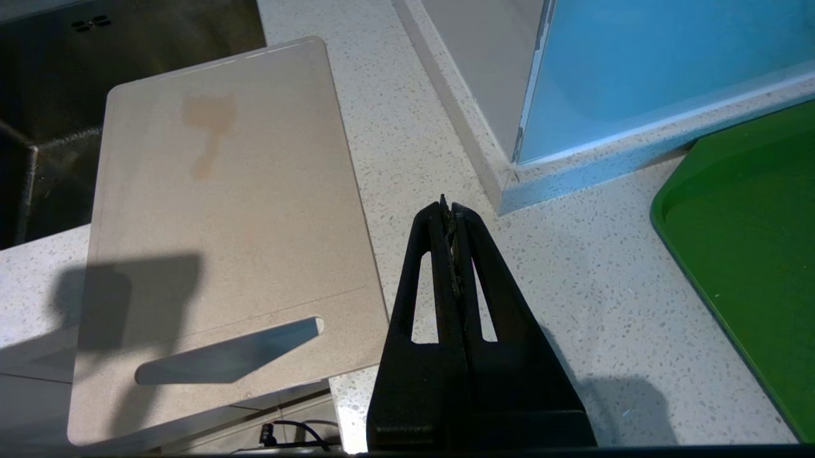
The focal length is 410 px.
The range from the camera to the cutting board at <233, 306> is 34.3 centimetres.
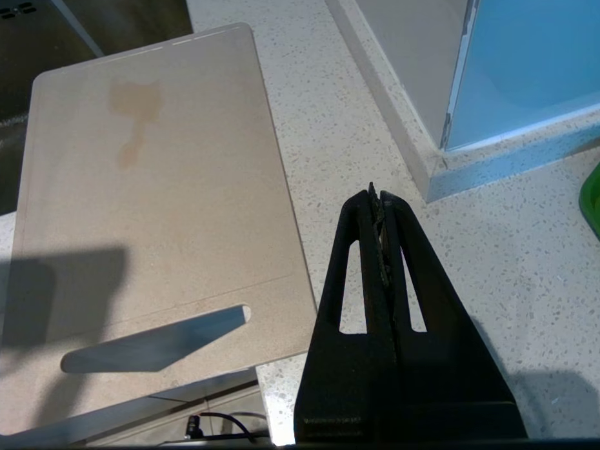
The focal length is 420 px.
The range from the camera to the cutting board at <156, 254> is 36.2 centimetres.
